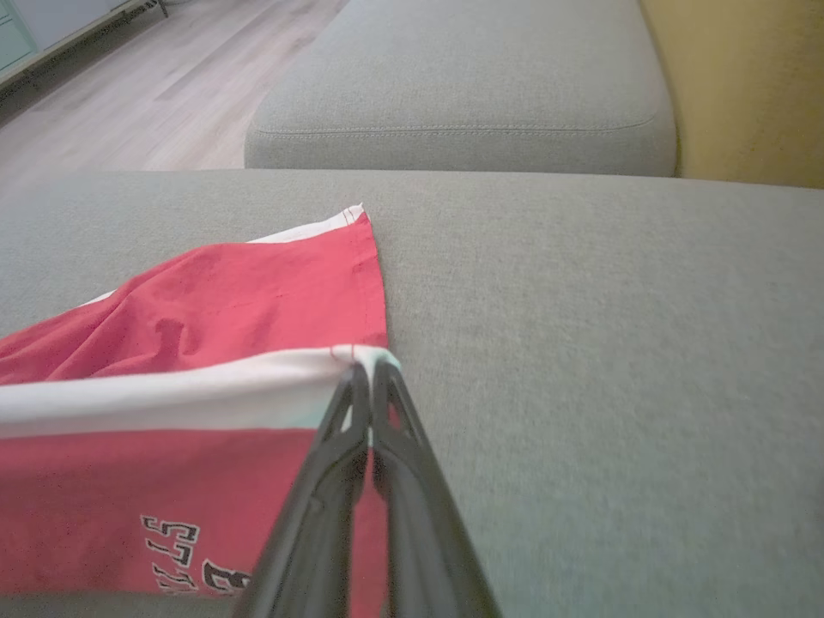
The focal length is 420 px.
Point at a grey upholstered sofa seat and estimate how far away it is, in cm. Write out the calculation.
Pixel: (436, 84)
Endpoints: (281, 80), (666, 88)
Span in the image = √((666 - 281)² + (88 - 80)²) = 385 px
True span ≈ 50.3 cm
Depth = focal length × true span / span in the image = 420 × 50.3 / 385 = 54.9 cm
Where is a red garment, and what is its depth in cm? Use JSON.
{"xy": [135, 511], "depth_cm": 15.7}
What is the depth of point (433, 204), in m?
0.339
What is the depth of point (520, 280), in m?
0.263
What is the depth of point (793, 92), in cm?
33.4
